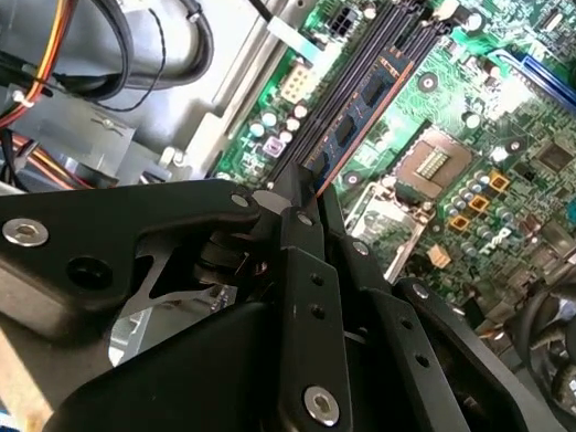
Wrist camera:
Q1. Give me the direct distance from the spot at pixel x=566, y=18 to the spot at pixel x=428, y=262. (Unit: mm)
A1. About 177 mm.

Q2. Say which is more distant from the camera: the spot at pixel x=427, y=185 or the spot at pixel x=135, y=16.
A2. The spot at pixel x=427, y=185.

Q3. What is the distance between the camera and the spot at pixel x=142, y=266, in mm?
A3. About 92 mm.

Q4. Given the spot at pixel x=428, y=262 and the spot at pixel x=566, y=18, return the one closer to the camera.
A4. The spot at pixel x=566, y=18.

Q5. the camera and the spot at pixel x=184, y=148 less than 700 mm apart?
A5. Yes.

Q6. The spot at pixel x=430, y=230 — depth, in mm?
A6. About 313 mm.

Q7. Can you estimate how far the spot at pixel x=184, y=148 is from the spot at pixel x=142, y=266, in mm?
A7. About 207 mm.

